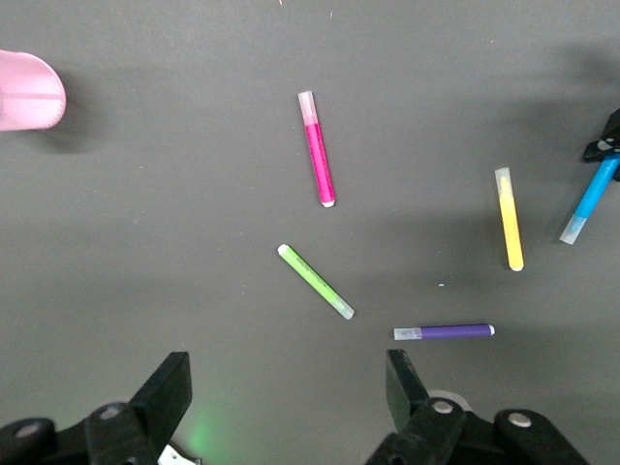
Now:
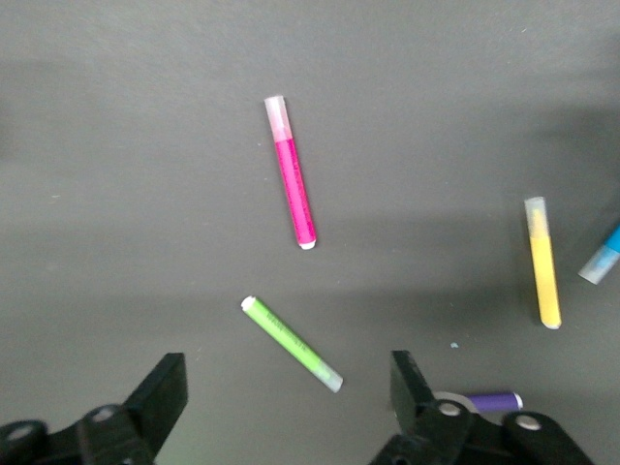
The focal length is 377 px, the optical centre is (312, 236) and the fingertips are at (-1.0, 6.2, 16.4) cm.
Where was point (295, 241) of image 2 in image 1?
[319, 201]
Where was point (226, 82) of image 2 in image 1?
[269, 81]
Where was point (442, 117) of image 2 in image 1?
[430, 107]
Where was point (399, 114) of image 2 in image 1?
[398, 105]
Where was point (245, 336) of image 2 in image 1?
[280, 274]
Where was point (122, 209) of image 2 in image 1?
[190, 178]
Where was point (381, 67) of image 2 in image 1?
[384, 69]
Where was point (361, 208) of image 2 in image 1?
[369, 176]
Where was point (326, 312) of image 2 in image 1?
[342, 255]
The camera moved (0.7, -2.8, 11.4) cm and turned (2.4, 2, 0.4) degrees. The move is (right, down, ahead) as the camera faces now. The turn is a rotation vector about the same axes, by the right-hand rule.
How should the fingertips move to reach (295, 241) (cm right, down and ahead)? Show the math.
In image 1: (319, 201)
Lens distortion: small
Corrected for the turn = (319, 201) rotated by (-2.4, -2, -0.4) degrees = (306, 217)
Disparity in y = 217 - 241 = -24 px
Pixels from centre = 217 - 236 = -19 px
Depth = (focal length · move down - pixels from centre · move ahead) / disparity = (377 · (-2.8) - (-19) · 11.4) / (-24) = (-1055.6 - (-216.6)) / (-24) = -839 / (-24) = 35.0 cm
Right of the camera = (x - centre x) · depth / focal length = (295 - 312) · 35.0 / 377 = -1.6 cm
Down from the camera = (y - centre y) · depth / focal length = (241 - 236) · 35.0 / 377 = 0.5 cm
Offset = (right, down, depth) - fingertips = (-1.6, 0.5, 35.0) - (-1.0, 6.2, 16.4) = (-0.6, -5.7, 18.6) cm
Between the fingers? no
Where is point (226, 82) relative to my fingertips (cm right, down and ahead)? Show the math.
In image 1: (269, 81)
Lens distortion: small
Corrected for the turn = (269, 81) rotated by (-2.4, -2, -0.4) degrees = (255, 99)
Disparity in x = 255 - 226 = 29 px
Pixels from centre = 255 - 312 = -57 px
Depth = (focal length · move right - pixels from centre · move ahead) / disparity = (377 · 0.7 - (-57) · 11.4) / 29 = (263.9 - (-649.8)) / 29 = 913.7 / 29 = 31.5 cm
Right of the camera ≈ -7.3 cm
Down from the camera ≈ -13.0 cm
Offset = (right, down, depth) - fingertips = (-7.3, -13.0, 31.5) - (-1.0, 6.2, 16.4) = (-6.3, -19.2, 15.1) cm
Between the fingers? no
